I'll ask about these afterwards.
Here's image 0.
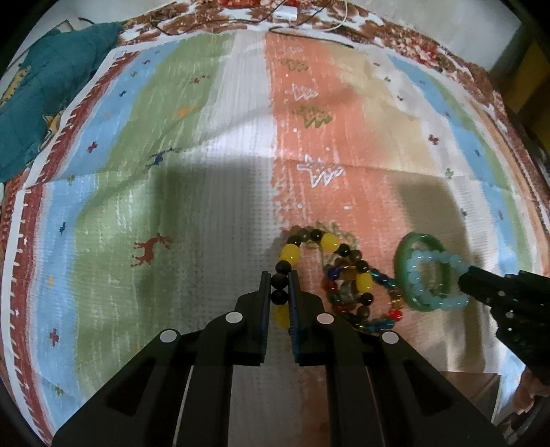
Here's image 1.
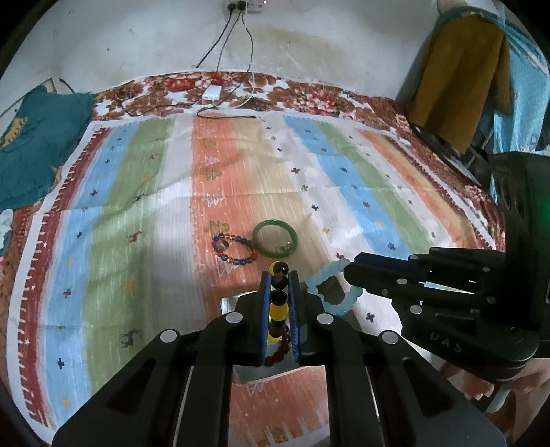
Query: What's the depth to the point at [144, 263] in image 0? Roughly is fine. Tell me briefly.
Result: It's 13 centimetres away.
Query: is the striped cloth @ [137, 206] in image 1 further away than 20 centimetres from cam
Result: yes
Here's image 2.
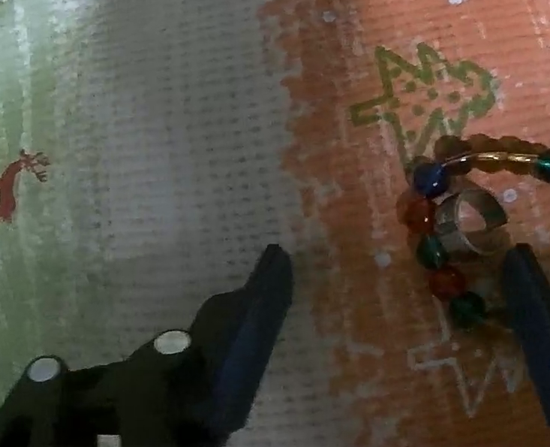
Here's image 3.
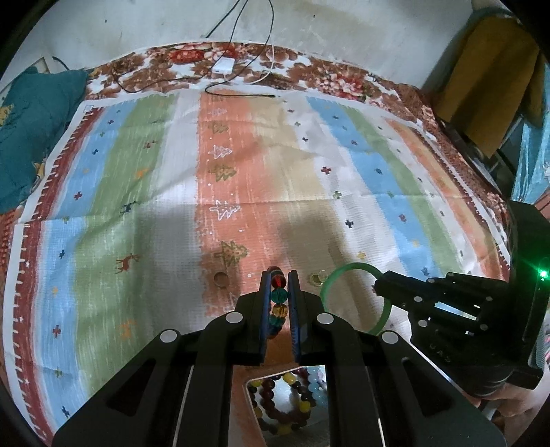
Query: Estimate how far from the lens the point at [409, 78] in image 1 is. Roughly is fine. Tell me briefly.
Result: Somewhere near 96 centimetres.
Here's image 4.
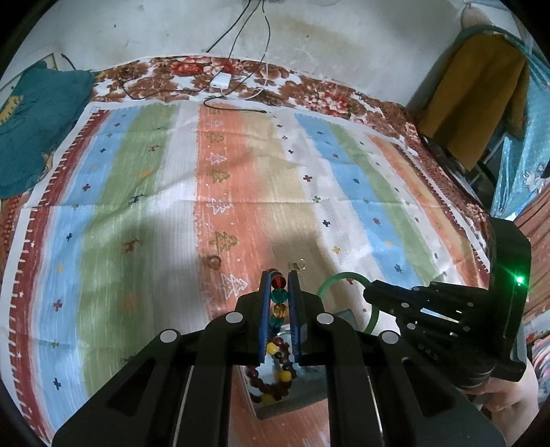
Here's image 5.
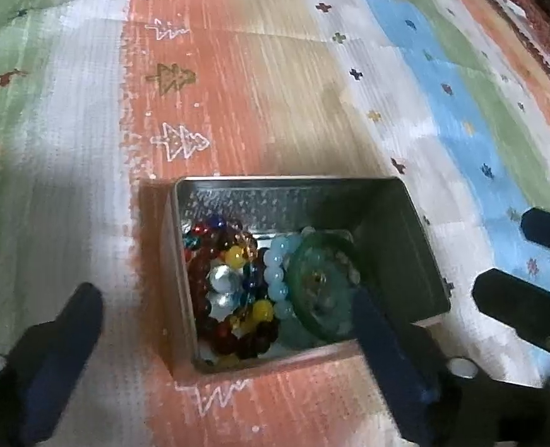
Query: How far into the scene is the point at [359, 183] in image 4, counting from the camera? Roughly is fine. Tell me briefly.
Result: That's 50 centimetres.
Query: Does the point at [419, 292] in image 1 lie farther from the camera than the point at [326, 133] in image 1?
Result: no
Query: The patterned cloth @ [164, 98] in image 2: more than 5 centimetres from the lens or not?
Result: yes
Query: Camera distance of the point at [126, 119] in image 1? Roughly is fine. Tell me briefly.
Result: Maybe 51 centimetres.
